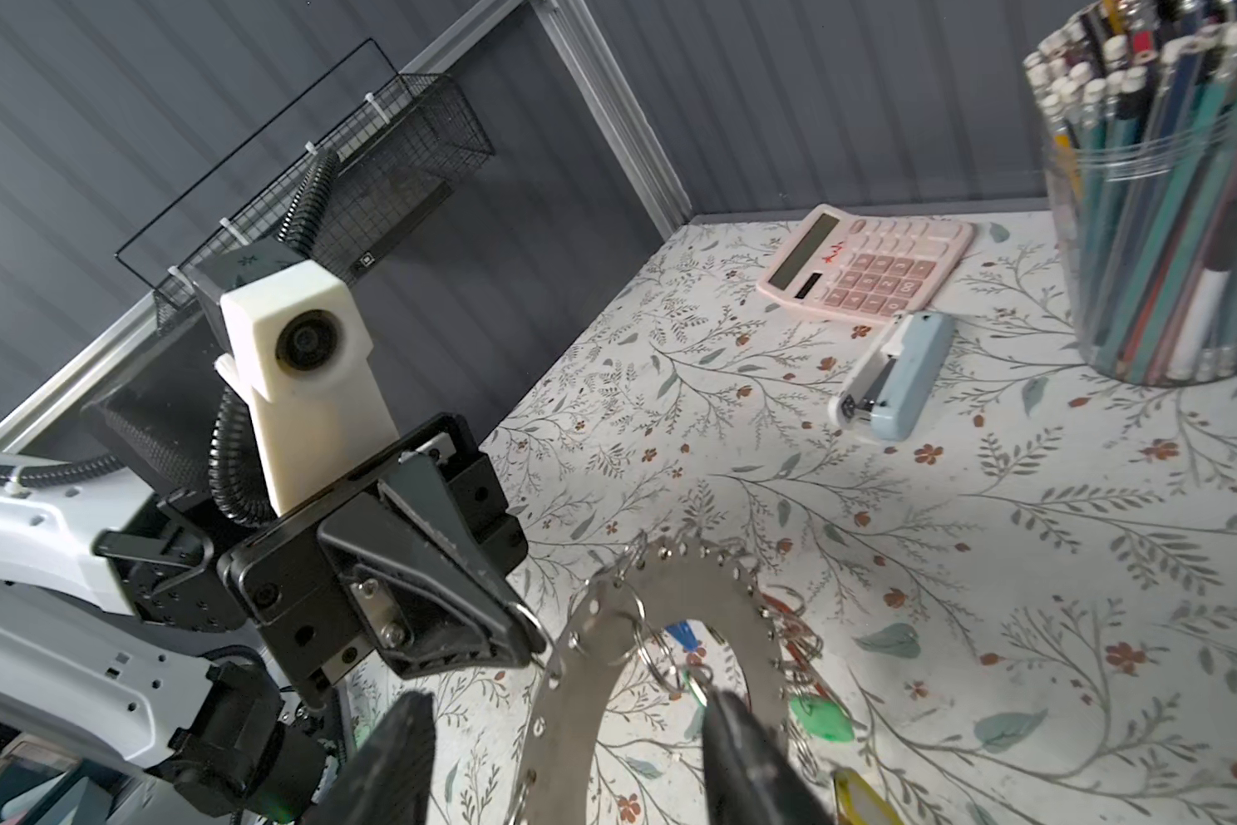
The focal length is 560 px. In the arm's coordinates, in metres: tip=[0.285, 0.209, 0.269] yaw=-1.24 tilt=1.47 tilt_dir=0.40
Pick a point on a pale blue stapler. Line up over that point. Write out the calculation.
Pale blue stapler: at (896, 376)
Where the gripper would land: below the picture
Error right in the picture ≈ 0.136 m
Error up in the picture ≈ 0.285 m
Picture right, in the arm's axes = (cos(yaw), sin(yaw)) = (cos(-1.24), sin(-1.24)) = (0.325, -0.946)
Picture up, in the arm's axes = (-sin(yaw), cos(yaw)) = (0.946, 0.325)
Move = error right × picture right + error up × picture up = 0.136 × (0.325, -0.946) + 0.285 × (0.946, 0.325) = (0.314, -0.036) m
Goal = tip + move = (0.285, 0.209) + (0.314, -0.036) = (0.599, 0.173) m
Length of the move = √(0.314² + (-0.036)²) = 0.316 m
Lined up already (within 0.02 m)? 0.316 ≥ 0.02, so no
